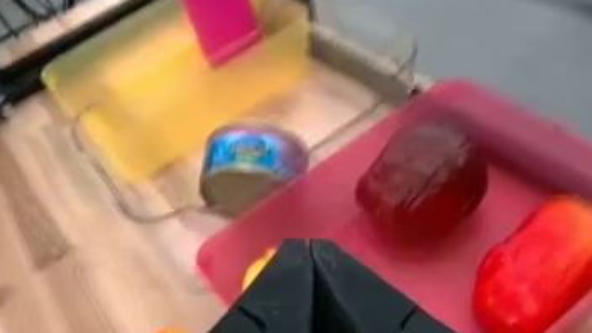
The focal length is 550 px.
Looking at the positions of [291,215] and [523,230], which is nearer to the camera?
[523,230]

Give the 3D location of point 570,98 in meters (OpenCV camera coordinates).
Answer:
(0.818, -0.203, 1.703)

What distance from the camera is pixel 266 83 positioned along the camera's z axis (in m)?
0.57

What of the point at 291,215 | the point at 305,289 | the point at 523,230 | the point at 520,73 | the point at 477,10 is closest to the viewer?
the point at 305,289

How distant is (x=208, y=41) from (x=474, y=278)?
380 millimetres

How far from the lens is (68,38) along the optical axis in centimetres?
75.0

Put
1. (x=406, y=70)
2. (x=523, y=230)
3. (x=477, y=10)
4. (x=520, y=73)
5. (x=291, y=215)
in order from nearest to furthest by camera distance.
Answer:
(x=523, y=230), (x=291, y=215), (x=406, y=70), (x=520, y=73), (x=477, y=10)

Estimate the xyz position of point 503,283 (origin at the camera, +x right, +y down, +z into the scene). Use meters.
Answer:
(0.124, 0.070, 0.340)

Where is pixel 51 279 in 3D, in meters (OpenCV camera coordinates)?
(-0.216, 0.100, 0.469)

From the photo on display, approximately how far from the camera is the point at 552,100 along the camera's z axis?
1.71m

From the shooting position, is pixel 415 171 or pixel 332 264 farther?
pixel 415 171

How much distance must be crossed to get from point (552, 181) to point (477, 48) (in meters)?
1.67

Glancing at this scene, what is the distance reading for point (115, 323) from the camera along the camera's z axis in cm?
42.7

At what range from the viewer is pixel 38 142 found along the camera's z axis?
2.012 ft

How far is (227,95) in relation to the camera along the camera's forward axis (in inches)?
21.49

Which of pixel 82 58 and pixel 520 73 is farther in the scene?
pixel 520 73

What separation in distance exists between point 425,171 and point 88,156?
366mm

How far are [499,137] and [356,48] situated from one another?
0.641ft

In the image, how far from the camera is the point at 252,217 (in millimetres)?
387

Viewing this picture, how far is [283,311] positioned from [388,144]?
35.1 cm

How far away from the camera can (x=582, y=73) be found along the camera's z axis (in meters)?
1.77

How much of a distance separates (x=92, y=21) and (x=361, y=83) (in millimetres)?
429

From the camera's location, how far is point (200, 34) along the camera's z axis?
612 mm
